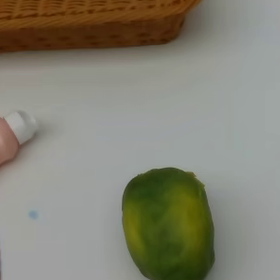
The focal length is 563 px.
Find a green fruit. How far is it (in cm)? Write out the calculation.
Location: (170, 228)
Edge pixels: (124, 237), (212, 221)
Apparent size = √((212 - 124)² + (237 - 221)²) = 89 px
Real size ≈ 5.8 cm
Depth = focal length · real size / apparent size = 563 · 5.8 / 89 = 36.7 cm
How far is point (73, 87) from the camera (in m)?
0.532
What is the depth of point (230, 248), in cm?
40.2
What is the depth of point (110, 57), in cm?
55.6
